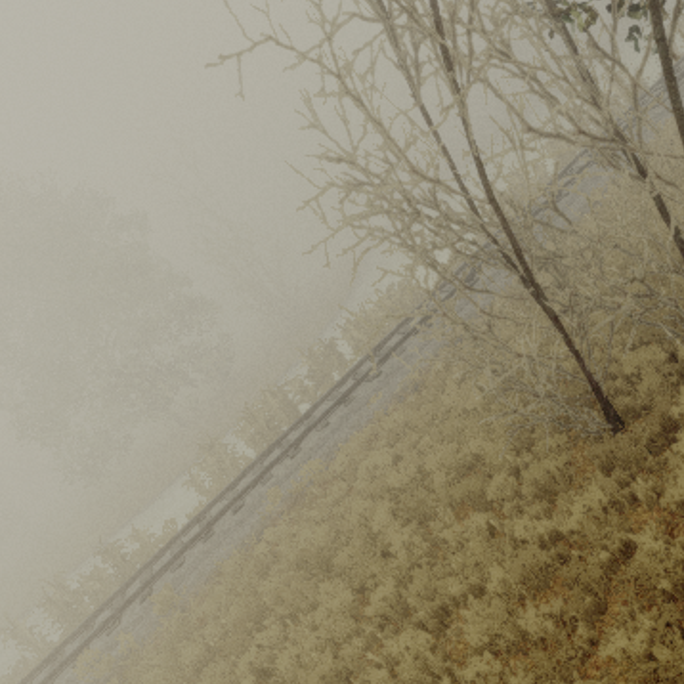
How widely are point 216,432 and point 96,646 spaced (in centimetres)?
1626

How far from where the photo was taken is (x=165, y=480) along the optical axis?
99.8 feet

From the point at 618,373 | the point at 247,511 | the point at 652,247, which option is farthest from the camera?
the point at 247,511

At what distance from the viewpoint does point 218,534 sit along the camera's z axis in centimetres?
1523

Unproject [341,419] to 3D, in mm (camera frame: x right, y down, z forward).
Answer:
(48, 2103, 15960)

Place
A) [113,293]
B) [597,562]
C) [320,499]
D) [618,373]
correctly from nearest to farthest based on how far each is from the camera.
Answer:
[597,562] < [618,373] < [320,499] < [113,293]

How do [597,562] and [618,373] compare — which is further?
[618,373]

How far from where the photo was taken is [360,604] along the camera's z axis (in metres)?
9.29

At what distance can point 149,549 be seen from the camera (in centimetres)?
1913

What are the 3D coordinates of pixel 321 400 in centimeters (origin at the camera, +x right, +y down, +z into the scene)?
(-50, 183, 1824)

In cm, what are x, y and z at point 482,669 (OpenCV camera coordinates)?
(143, 337, 577)

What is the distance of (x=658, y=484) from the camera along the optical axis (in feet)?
20.5

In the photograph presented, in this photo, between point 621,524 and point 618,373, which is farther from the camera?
point 618,373

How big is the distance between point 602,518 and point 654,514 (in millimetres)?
586

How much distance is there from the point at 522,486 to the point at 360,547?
9.27 feet

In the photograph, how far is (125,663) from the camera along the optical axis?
13.2m

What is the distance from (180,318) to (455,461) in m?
27.2

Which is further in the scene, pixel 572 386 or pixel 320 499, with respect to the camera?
pixel 320 499

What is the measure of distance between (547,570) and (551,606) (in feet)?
1.52

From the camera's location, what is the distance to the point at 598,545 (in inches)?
244

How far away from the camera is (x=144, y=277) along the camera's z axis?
34537 millimetres

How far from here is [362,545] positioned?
30.8 feet
